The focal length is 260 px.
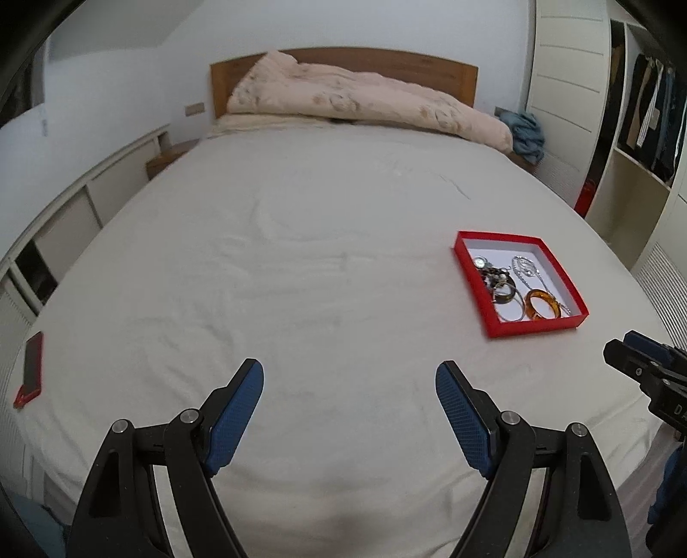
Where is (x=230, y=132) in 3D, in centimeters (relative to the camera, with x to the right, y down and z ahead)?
(-65.5, -88.7, 117.3)

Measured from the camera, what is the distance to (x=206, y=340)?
0.307 meters

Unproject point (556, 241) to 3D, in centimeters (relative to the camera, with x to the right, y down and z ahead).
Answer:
(53.6, -13.1, 51.8)

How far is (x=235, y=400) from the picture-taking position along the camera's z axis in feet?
0.267

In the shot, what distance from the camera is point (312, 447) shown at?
227 mm

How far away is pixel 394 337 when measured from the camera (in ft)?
1.059

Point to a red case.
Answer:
[31,369]

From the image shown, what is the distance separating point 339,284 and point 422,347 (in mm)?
148

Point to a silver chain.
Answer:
[525, 268]

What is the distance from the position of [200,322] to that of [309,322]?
0.511 feet

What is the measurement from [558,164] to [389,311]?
180.7 centimetres

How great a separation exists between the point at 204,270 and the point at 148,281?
12.0cm

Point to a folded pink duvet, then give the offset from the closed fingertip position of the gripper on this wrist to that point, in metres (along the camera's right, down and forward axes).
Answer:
(357, 101), offset (0.044, -1.008, 0.967)

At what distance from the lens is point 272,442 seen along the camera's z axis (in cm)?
22.7

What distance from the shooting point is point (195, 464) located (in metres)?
0.051

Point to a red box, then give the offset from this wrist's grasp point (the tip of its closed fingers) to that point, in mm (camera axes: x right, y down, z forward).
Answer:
(535,329), offset (273, 21, 183)

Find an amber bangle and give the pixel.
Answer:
(543,305)

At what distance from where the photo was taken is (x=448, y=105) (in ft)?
3.679

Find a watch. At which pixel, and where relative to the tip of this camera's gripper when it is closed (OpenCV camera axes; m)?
(481, 261), offset (0.235, -0.089, 0.293)

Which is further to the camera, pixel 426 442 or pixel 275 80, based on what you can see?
pixel 275 80

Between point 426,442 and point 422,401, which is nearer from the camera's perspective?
point 426,442

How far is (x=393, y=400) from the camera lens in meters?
0.265

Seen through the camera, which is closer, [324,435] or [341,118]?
[324,435]
